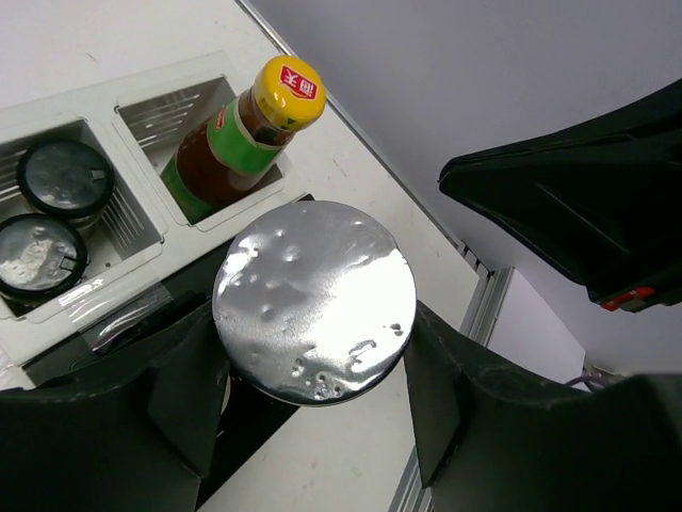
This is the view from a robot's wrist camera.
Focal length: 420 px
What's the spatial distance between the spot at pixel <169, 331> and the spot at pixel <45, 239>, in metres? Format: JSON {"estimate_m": 0.130}
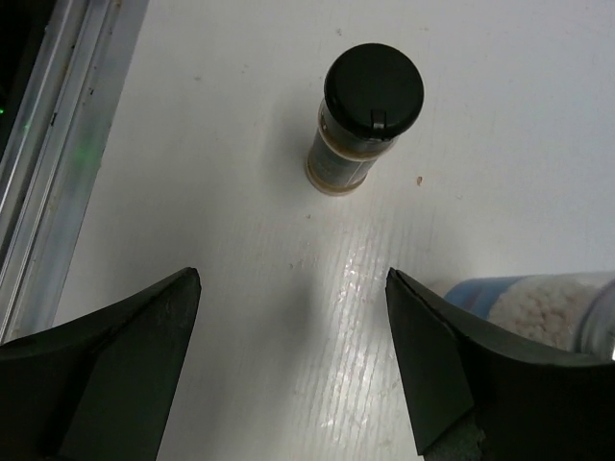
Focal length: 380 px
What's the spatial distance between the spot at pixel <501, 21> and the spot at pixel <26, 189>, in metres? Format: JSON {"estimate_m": 0.348}
